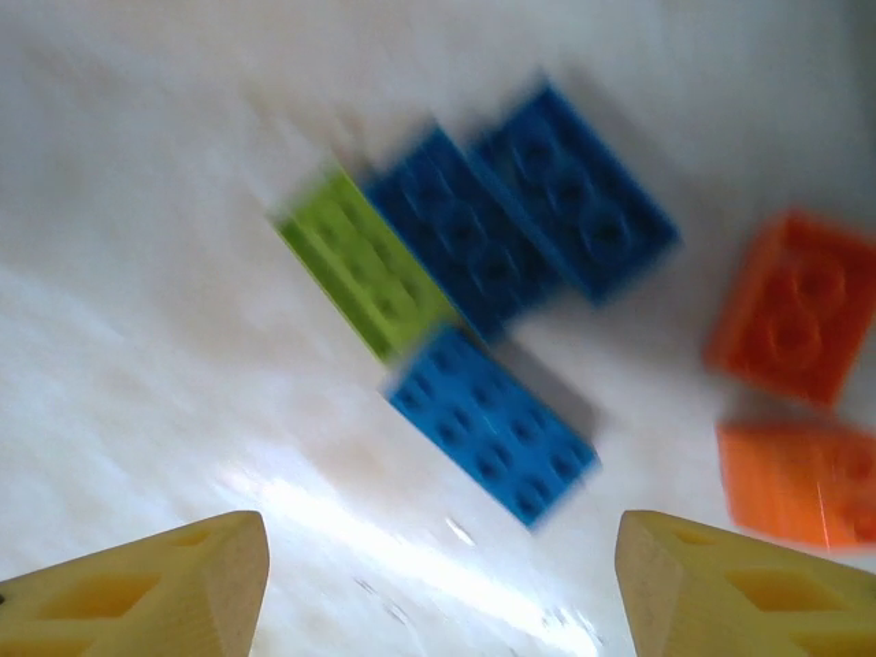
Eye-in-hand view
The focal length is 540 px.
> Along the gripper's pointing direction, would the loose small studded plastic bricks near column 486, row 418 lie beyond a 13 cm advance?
No.
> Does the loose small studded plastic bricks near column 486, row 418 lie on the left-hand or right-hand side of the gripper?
Right.
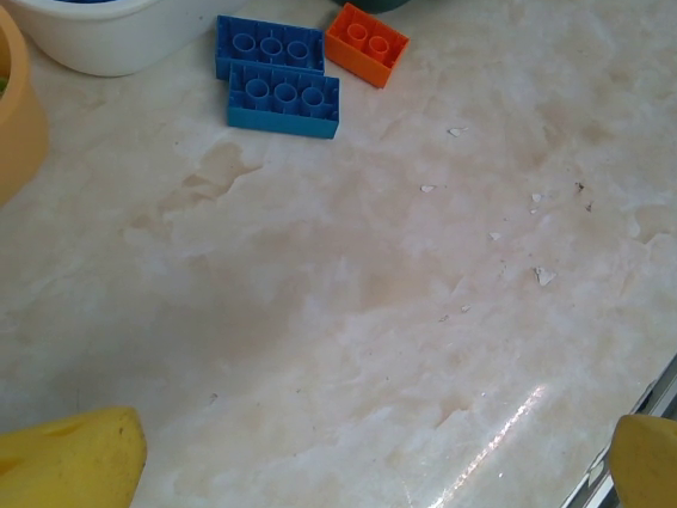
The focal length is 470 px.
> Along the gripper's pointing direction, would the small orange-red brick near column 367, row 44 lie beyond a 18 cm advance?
Yes.
